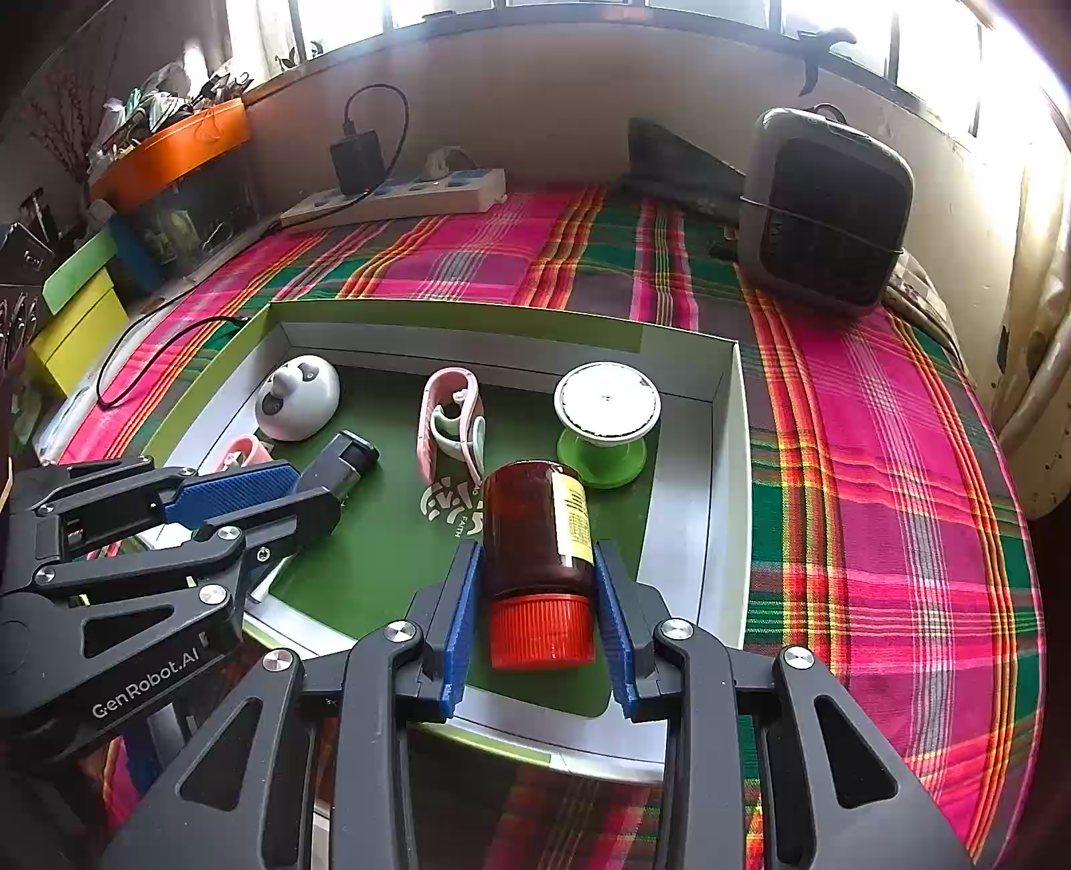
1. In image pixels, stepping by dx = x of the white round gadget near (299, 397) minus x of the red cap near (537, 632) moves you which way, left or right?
Left.
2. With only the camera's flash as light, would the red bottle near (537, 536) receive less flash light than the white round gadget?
No.
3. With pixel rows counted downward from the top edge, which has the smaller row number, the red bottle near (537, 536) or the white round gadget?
The white round gadget.
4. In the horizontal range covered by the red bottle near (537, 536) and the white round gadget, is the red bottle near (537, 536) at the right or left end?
Right.
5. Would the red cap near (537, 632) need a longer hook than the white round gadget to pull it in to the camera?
No.
